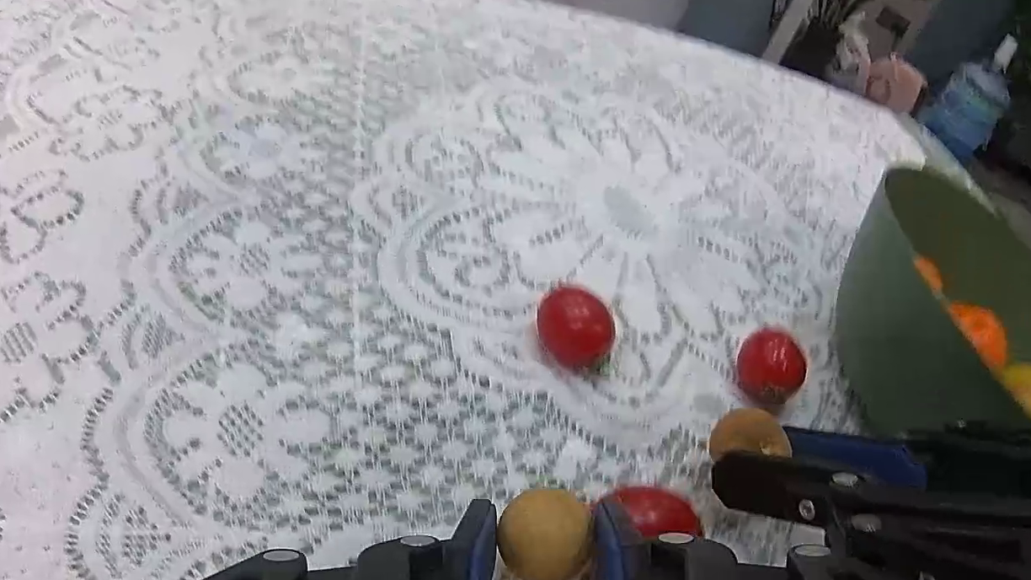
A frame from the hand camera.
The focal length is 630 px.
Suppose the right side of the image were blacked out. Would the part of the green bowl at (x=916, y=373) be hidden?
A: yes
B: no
A
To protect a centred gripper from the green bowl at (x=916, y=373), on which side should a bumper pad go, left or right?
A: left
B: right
B
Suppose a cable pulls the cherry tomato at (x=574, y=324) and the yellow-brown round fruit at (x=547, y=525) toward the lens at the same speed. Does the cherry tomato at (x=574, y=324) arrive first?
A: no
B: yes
A
